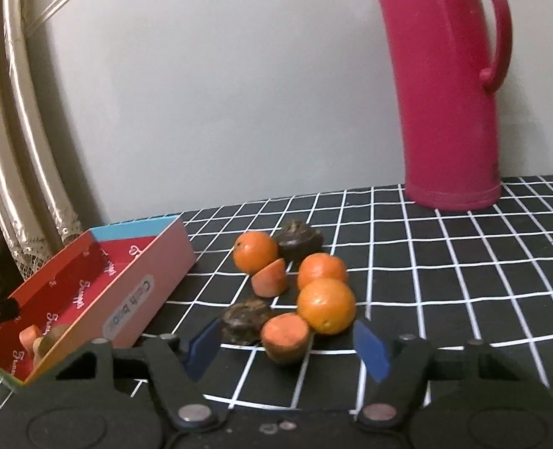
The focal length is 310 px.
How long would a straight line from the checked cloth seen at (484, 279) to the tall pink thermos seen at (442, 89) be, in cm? The direct distance between the checked cloth seen at (484, 279) and the tall pink thermos seen at (442, 89) works out to 19.5 cm.
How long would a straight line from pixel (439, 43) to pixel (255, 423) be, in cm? The direct distance between pixel (439, 43) and pixel (255, 423) works out to 34.2 cm.
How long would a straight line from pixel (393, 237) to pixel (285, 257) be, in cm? The direct distance between pixel (393, 237) and pixel (285, 257) works out to 11.1 cm.
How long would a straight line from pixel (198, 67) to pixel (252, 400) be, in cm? The direct distance between pixel (198, 67) and pixel (252, 400) works out to 47.0 cm.
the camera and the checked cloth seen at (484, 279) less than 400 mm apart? Yes.
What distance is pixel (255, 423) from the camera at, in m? The camera is separated from pixel (255, 423) by 0.051 m.
